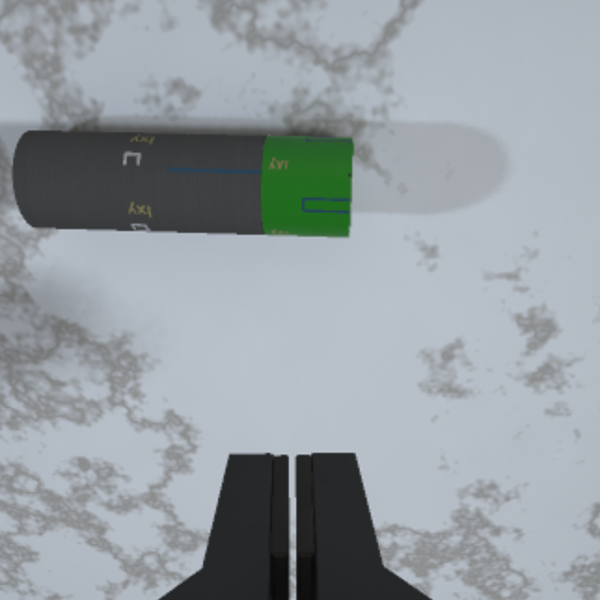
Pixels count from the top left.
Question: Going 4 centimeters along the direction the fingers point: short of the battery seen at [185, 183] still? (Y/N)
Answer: Y.

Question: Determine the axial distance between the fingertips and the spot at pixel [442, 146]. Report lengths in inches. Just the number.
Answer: 2.8

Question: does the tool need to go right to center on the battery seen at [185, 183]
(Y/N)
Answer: N.

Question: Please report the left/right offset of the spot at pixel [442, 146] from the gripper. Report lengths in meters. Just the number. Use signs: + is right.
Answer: 0.034

